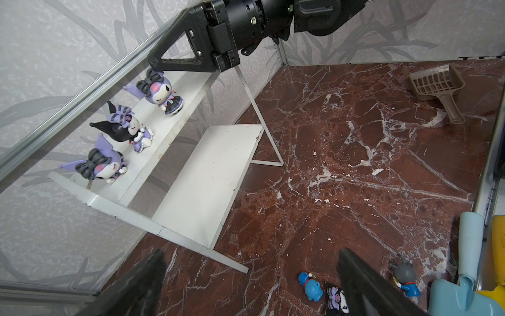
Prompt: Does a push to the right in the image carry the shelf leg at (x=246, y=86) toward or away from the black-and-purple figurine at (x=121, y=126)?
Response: away from

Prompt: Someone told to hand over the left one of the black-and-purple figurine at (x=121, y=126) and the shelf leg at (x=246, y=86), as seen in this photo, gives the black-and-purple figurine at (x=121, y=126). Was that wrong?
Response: no

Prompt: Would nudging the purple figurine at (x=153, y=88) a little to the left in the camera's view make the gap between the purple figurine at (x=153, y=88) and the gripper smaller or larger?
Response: larger

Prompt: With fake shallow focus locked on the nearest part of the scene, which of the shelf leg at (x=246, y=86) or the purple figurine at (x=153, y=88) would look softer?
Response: the shelf leg

